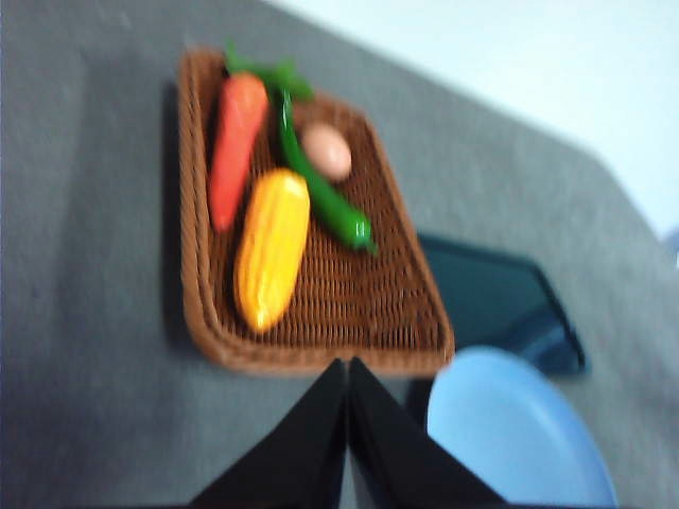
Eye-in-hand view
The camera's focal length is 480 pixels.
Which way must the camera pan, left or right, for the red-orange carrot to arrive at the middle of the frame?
left
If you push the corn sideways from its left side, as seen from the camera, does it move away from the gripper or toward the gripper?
toward the gripper
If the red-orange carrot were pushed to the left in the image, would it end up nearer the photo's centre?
no
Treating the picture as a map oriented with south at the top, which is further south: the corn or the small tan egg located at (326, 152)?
the small tan egg
